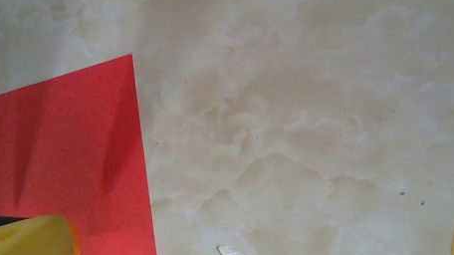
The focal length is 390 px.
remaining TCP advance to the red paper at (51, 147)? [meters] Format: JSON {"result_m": 0.142}
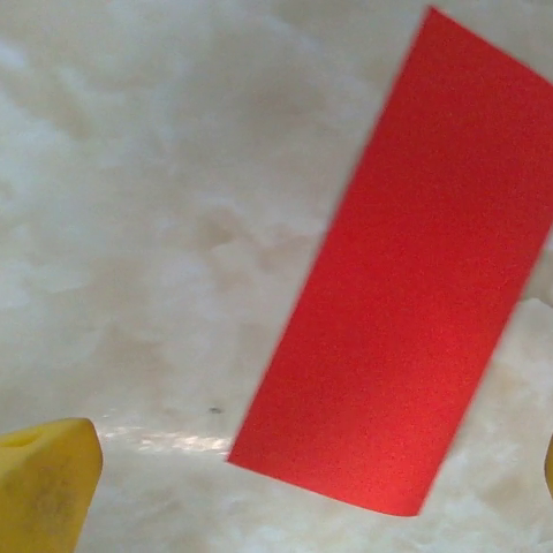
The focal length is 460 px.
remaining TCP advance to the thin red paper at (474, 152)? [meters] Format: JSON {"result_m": 0.126}
